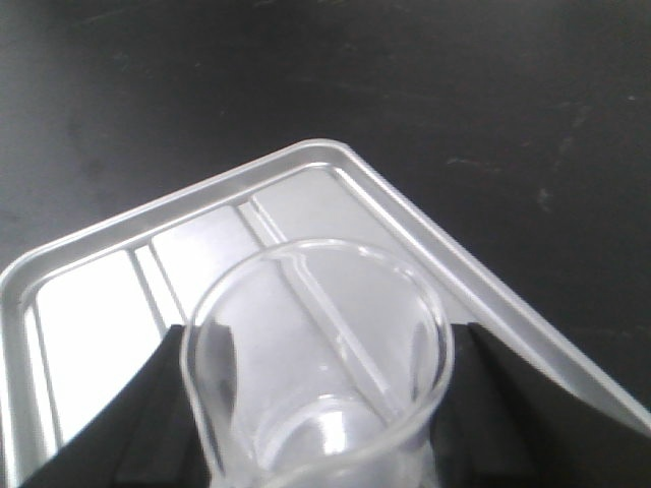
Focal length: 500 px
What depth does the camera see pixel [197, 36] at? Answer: ~34.8 cm
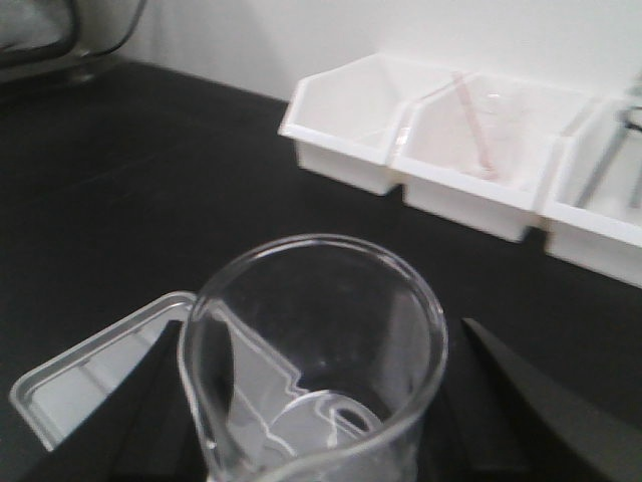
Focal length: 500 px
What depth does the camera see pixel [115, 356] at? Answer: ~36.9 cm
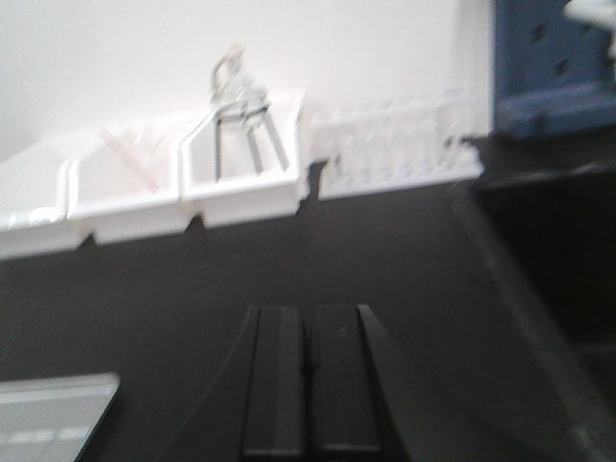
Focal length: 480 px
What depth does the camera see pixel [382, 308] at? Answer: ~42.2 cm
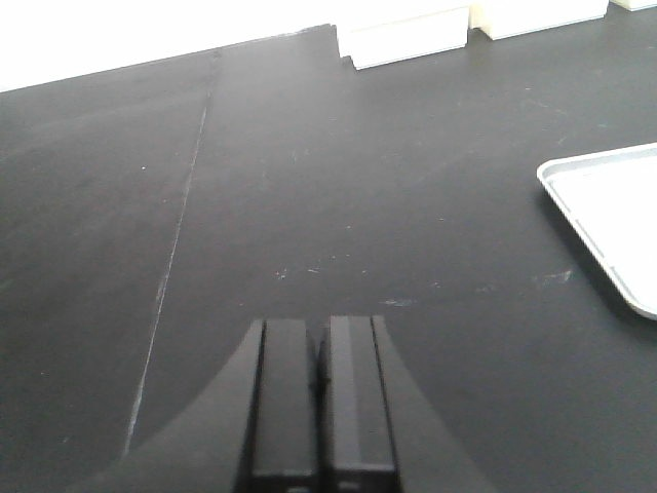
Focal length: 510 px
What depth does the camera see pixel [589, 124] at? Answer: ~40.2 cm
